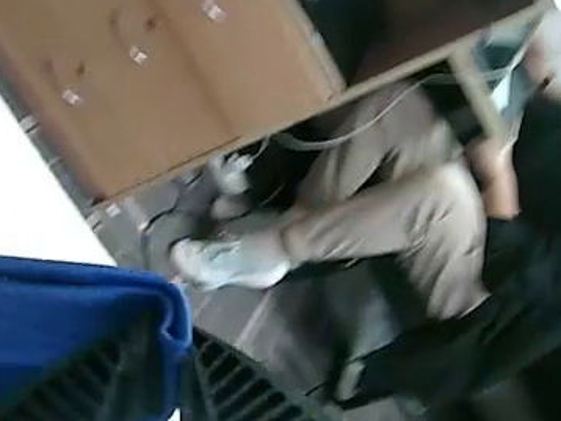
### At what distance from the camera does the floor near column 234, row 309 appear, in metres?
1.91

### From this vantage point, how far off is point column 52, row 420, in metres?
0.10

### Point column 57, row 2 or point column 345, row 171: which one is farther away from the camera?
point column 345, row 171

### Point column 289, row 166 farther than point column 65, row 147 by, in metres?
0.35

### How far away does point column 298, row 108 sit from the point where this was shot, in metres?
1.35

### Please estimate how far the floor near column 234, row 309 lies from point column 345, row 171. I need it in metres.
0.48

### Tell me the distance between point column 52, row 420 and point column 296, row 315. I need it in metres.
2.07

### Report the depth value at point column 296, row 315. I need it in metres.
2.15

